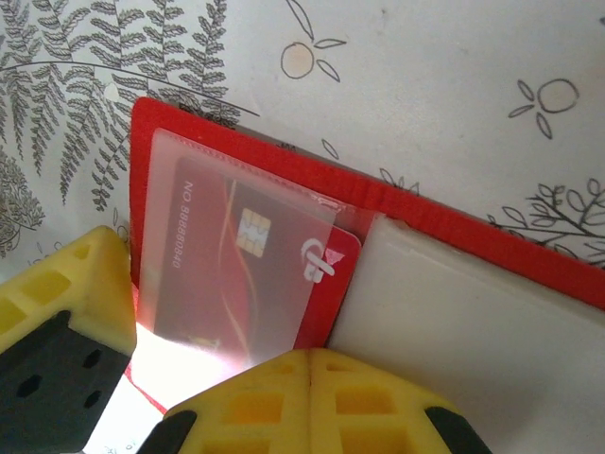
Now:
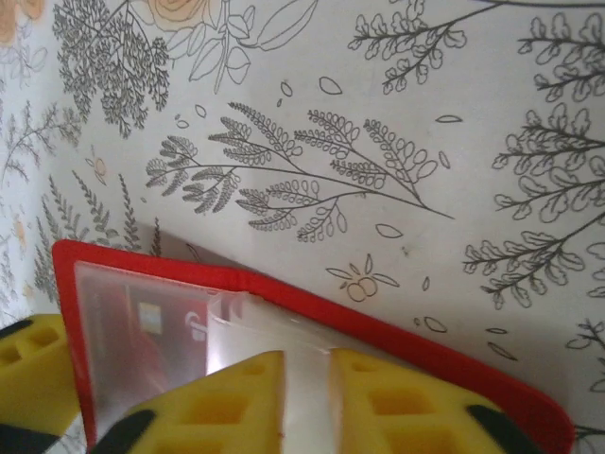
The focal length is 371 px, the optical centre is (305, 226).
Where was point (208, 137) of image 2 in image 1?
out of view
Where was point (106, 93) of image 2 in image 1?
out of view
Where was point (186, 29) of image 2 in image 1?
out of view
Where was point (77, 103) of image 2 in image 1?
out of view
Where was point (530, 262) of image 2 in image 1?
out of view
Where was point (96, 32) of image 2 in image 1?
out of view
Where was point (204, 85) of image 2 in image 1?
out of view
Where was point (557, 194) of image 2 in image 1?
out of view
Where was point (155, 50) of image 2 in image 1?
out of view
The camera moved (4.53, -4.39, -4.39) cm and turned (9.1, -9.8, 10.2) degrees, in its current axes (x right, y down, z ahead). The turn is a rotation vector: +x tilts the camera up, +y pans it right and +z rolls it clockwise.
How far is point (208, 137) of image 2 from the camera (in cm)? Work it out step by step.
Match in image 1: out of view, so can't triangulate
Depth ≈ 11.6 cm
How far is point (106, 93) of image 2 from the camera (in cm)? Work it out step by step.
Match in image 1: out of view, so can't triangulate
Depth ≈ 14.6 cm
